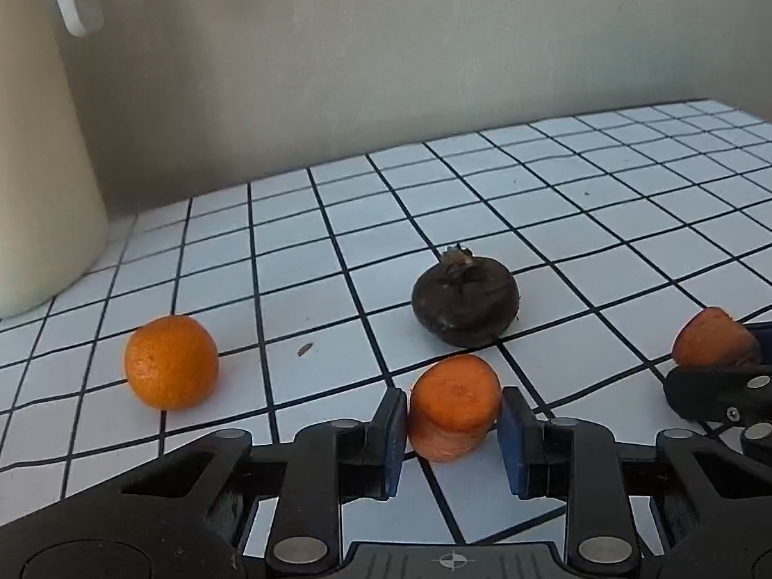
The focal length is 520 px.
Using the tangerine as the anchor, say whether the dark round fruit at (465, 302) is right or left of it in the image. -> right
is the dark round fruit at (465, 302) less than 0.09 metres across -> yes
